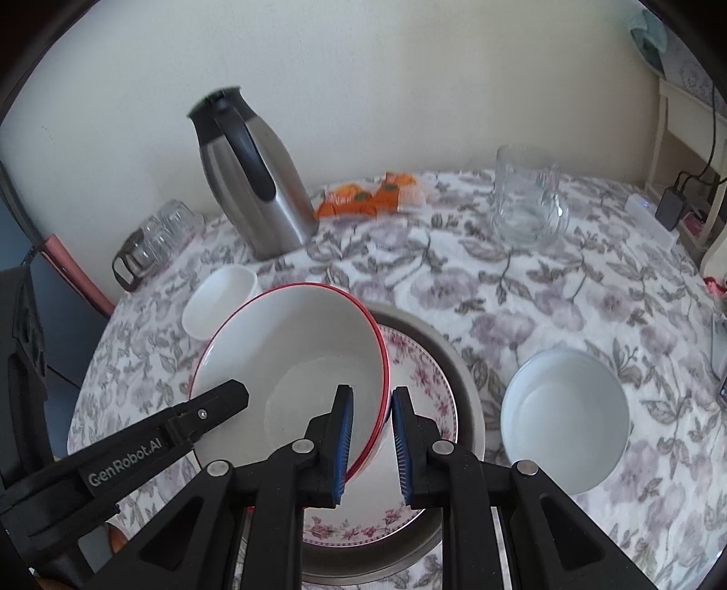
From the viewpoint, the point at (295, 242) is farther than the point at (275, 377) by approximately 0.228 m.
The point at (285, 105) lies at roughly 0.394 m from the camera.
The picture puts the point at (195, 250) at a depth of 0.524 m.
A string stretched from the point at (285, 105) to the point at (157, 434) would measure 0.554 m.
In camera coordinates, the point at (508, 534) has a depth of 0.053 m.
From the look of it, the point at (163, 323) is 0.409 m from the camera.
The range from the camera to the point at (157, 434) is 0.071 m.
